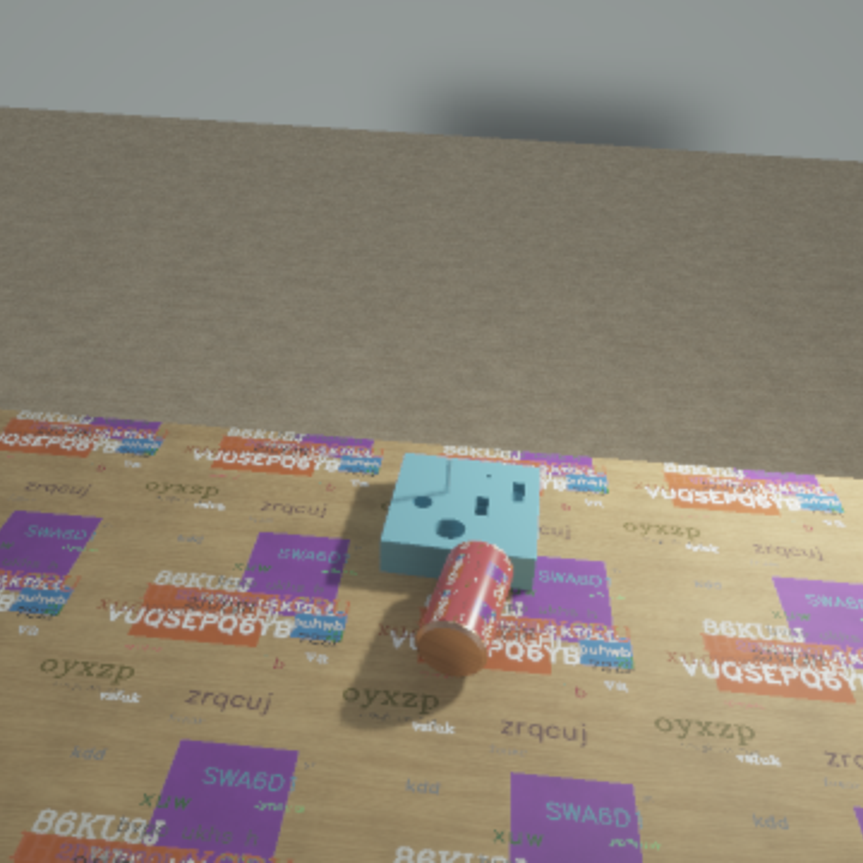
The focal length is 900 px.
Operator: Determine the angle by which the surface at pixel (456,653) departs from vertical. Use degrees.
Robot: 0
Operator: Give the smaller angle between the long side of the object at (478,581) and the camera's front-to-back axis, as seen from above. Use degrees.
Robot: 14
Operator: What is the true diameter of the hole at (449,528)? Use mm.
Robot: 33
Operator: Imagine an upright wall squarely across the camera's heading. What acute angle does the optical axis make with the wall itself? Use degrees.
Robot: 57
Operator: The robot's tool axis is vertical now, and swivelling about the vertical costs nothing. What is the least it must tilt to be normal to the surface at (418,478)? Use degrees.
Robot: 0
